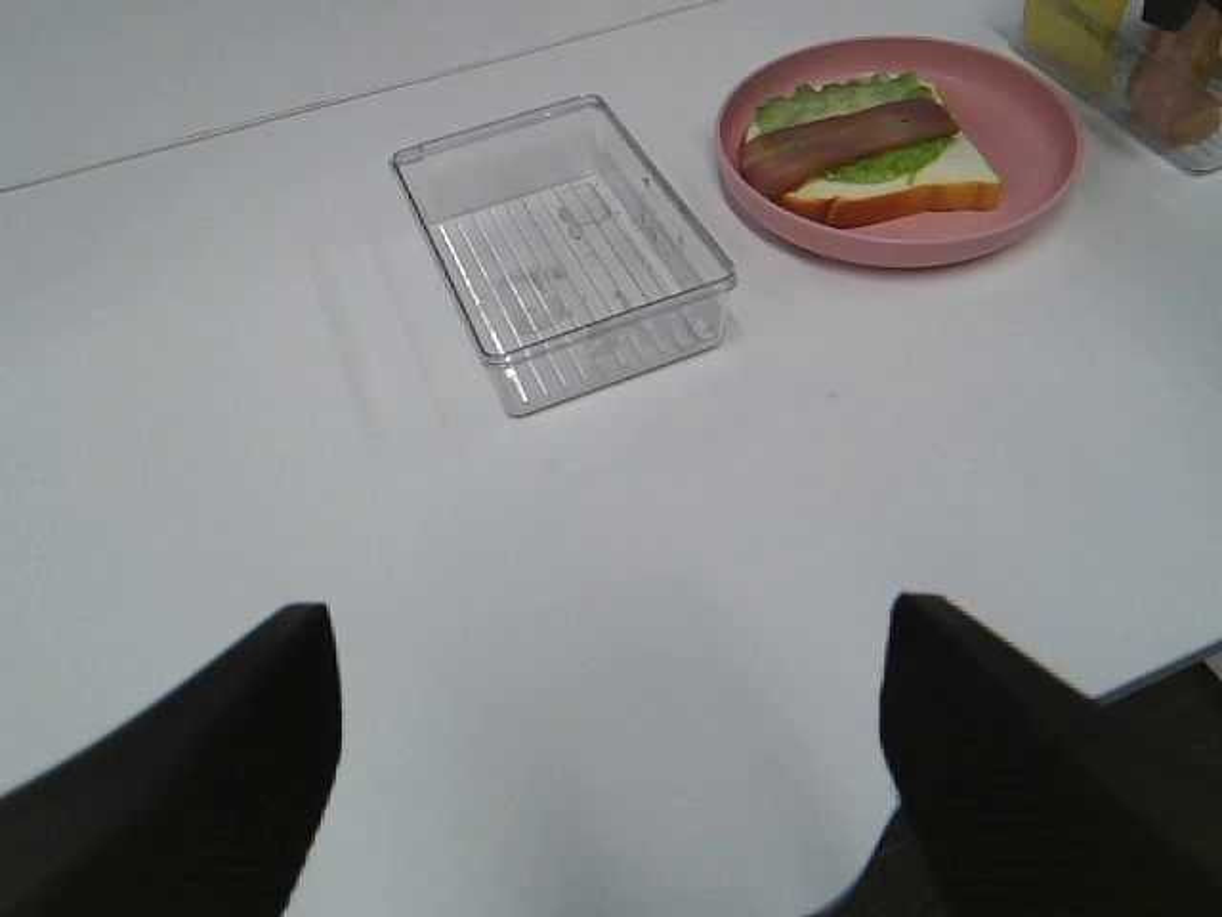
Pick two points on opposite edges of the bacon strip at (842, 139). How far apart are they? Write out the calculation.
Actual size ≈ 12.5 cm
Opposite edges: (745, 176), (938, 104)
Apparent size = √((938 − 745)² + (176 − 104)²) = 206 px
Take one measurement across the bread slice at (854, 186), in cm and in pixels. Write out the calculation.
Actual size ≈ 12.0 cm
Opposite edges: (780, 196), (991, 168)
Apparent size = √((991 − 780)² + (196 − 168)²) = 213 px
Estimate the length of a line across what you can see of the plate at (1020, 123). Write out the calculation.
Actual size ≈ 20.3 cm
Opposite edges: (718, 151), (1081, 151)
Apparent size = 1081 − 718 = 363 px
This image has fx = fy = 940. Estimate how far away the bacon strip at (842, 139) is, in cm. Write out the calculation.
Distance from the camera = focal length × actual size ÷ apparent size = 940 × 12.5 ÷ 206 = 57.0 cm
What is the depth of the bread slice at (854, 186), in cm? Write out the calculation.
Distance from the camera = focal length × actual size ÷ apparent size = 940 × 12.0 ÷ 213 = 53.0 cm
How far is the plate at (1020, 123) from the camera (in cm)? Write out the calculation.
Distance from the camera = focal length × actual size ÷ apparent size = 940 × 20.3 ÷ 363 = 52.6 cm
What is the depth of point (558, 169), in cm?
59.3
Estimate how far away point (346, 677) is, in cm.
38.9
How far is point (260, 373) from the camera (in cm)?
50.8
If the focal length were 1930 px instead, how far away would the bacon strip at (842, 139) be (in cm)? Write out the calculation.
Distance from the camera = focal length × actual size ÷ apparent size = 1930 × 12.5 ÷ 206 = 117.1 cm
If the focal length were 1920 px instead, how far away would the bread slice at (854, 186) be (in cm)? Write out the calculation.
Distance from the camera = focal length × actual size ÷ apparent size = 1920 × 12.0 ÷ 213 = 108.2 cm
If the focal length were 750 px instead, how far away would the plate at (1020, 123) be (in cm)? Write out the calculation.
Distance from the camera = focal length × actual size ÷ apparent size = 750 × 20.3 ÷ 363 = 41.9 cm
